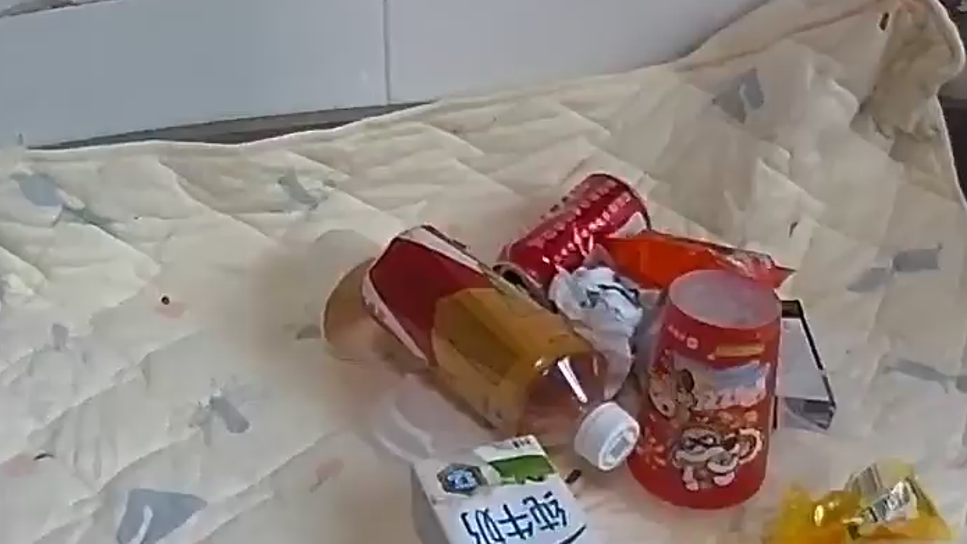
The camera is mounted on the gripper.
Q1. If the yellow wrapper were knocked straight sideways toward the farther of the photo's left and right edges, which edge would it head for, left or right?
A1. left

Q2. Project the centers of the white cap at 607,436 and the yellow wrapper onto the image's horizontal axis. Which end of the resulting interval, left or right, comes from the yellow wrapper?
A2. right

